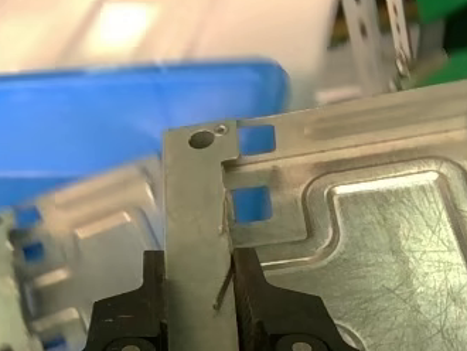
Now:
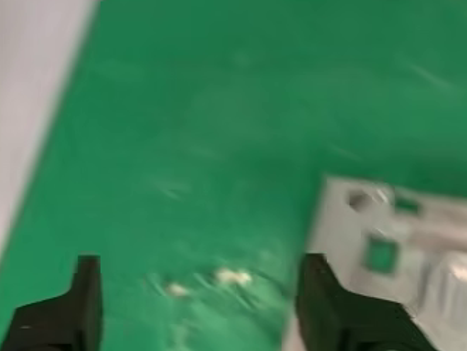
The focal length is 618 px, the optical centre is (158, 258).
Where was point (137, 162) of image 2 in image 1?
out of view
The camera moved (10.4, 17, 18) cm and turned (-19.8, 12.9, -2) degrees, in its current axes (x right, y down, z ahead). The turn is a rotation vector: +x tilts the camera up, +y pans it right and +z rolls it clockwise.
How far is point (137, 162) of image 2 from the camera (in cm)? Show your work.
Same point in image 1: out of view, so can't triangulate
Depth by eye ≈ 29.7 cm
